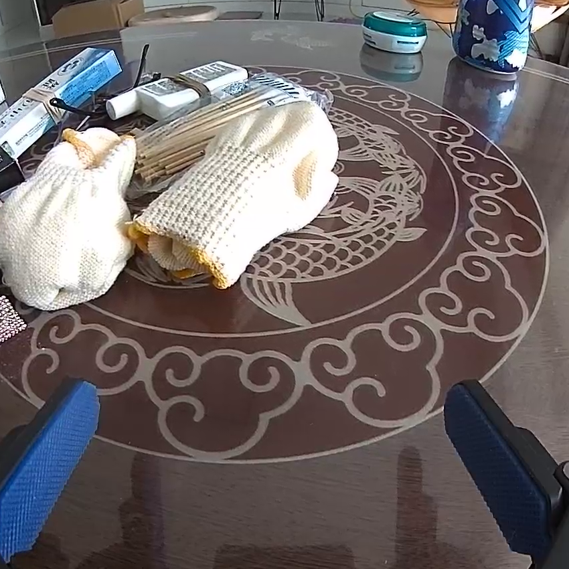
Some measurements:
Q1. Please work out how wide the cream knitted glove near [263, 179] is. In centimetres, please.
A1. 5.1 centimetres

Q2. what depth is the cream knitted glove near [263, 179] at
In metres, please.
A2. 0.171 metres

